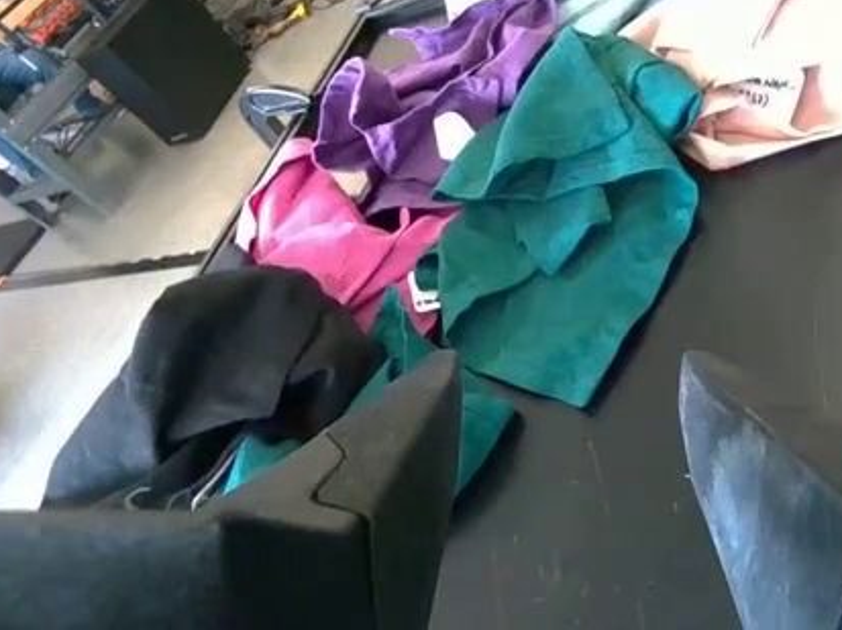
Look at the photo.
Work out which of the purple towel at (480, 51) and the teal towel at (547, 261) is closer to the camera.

the teal towel

